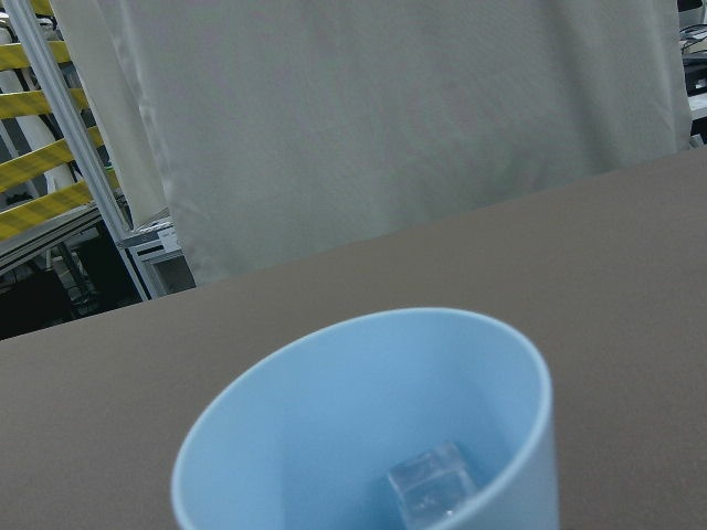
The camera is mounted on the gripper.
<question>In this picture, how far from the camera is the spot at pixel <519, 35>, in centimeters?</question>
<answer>94.1 centimeters.</answer>
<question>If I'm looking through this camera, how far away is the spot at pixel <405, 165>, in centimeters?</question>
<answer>101.5 centimeters.</answer>
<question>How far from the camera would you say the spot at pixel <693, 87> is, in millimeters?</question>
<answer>1111 millimeters.</answer>
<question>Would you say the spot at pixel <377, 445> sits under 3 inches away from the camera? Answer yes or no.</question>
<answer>No.</answer>
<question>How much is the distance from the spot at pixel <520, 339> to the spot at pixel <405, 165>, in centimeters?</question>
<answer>93.2 centimeters.</answer>
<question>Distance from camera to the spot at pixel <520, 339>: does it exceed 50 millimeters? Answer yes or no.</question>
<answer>Yes.</answer>
